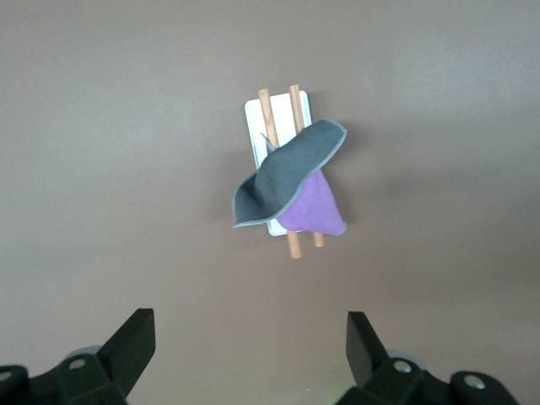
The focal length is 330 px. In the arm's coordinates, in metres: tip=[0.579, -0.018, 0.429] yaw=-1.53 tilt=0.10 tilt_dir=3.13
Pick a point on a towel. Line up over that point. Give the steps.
Towel: at (291, 181)
Where the gripper would land: (266, 208)
Offset right in the image ≈ 0.036 m
Offset up in the image ≈ 0.040 m
Image right, in the arm's axes = (cos(yaw), sin(yaw)) = (cos(-1.53), sin(-1.53)) = (0.041, -0.999)
Image up, in the arm's axes = (-sin(yaw), cos(yaw)) = (0.999, 0.041)
Move = offset right · image right + offset up · image up = 0.036 · (0.041, -0.999) + 0.040 · (0.999, 0.041) = (0.041, -0.034) m
Target = tip + move = (0.579, -0.018) + (0.041, -0.034) = (0.620, -0.052) m
Distance to move = √(0.041² + (-0.034)²) = 0.053 m
Lined up already (within 0.02 m)? 0.053 ≥ 0.02, so no
